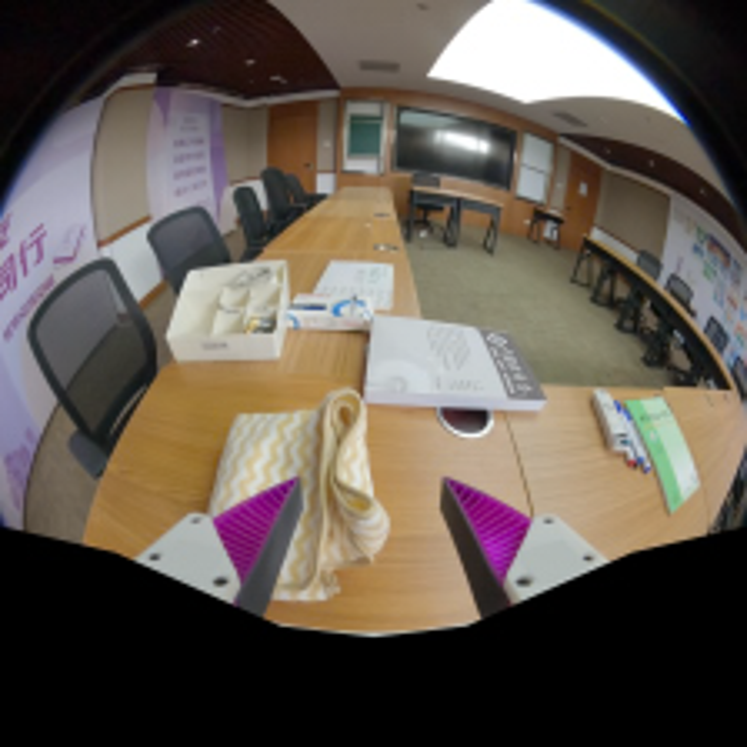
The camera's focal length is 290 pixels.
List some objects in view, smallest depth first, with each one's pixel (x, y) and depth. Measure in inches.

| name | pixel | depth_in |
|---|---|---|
| thick white book | [408, 361] | 17.6 |
| white storage box | [211, 308] | 19.4 |
| black mesh office chair | [185, 241] | 39.7 |
| black mesh office chair | [245, 201] | 56.1 |
| black mesh office chair | [275, 185] | 76.3 |
| black mesh office chair | [298, 191] | 99.8 |
| wooden door | [581, 175] | 150.0 |
| large black screen | [451, 145] | 153.2 |

